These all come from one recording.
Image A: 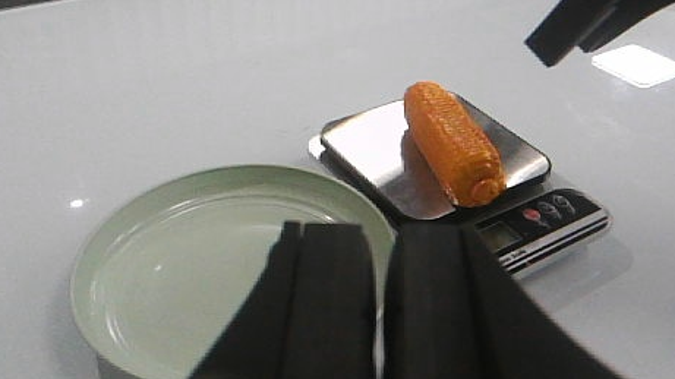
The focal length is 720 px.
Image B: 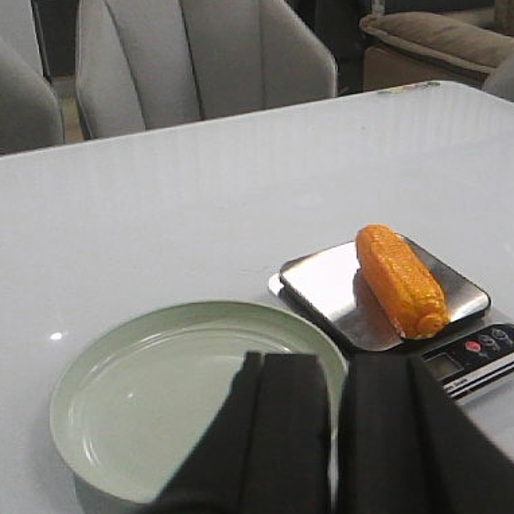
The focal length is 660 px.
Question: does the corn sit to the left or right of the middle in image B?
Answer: right

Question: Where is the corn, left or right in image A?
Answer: right

